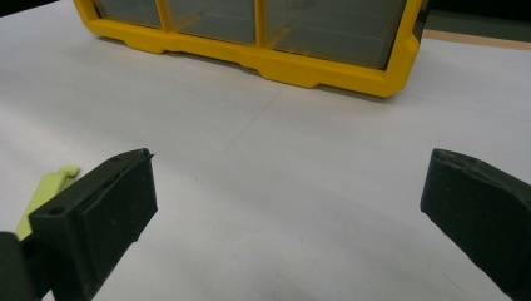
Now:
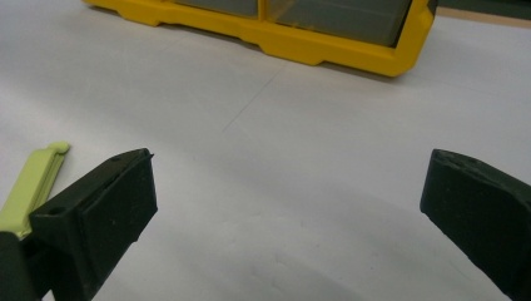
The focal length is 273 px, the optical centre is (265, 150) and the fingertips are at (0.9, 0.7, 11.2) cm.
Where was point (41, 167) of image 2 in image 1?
[53, 189]
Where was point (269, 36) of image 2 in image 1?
[267, 62]
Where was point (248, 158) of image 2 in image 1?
[248, 177]
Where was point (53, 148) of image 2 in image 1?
[63, 171]
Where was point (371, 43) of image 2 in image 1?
[363, 66]
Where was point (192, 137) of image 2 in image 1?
[194, 158]
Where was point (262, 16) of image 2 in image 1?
[260, 43]
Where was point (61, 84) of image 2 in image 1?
[71, 111]
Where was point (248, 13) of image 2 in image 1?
[247, 40]
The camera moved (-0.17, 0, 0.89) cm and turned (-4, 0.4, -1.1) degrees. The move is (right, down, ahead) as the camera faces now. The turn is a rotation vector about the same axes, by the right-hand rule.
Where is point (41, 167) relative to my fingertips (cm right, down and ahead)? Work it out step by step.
Same point in image 1: (53, 189)
Lens distortion: small
With the camera's turn undone = (53, 189) rotated by (4, -0.4, 1.1) degrees = (51, 166)
Shift in x = 51 − 41 = 10 px
Pixels from centre = 51 − 265 = -214 px
Depth = (focal length × move right − pixels from centre × move ahead) / shift = (273 × (-0.17) − (-214) × 0.89) / 10 = (-46.41 − (-190.46)) / 10 = 144.05 / 10 = 14.4 cm
Right of the camera = (x − centre x) × depth / focal length = (41 − 265) × 14.4 / 273 = -11.8 cm
Down from the camera = (y − centre y) × depth / focal length = (167 − 150) × 14.4 / 273 = 0.9 cm
Offset = (right, down, depth) − fingertips = (-11.8, 0.9, 14.4) − (0.9, 0.7, 11.2) = (-12.7, 0.2, 3.2) cm
Between the fingers? no
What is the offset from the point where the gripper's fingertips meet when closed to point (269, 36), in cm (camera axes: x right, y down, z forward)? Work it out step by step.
Same point in image 1: (267, 62)
Lens distortion: small
With the camera's turn undone = (267, 62) rotated by (4, -0.4, 1.1) degrees = (267, 40)
Shift in y = 40 − 36 = 4 px, too small to triangulate
Estimated depth ≈ 24.6 cm
Right of the camera = (x − centre x) × depth / focal length = (269 − 265) × 24.6 / 273 = 0.4 cm
Down from the camera = (y − centre y) × depth / focal length = (36 − 150) × 24.6 / 273 = -10.3 cm
Offset = (right, down, depth) − fingertips = (0.4, -10.3, 24.6) − (0.9, 0.7, 11.2) = (-0.5, -11.0, 13.4) cm
Between the fingers? no
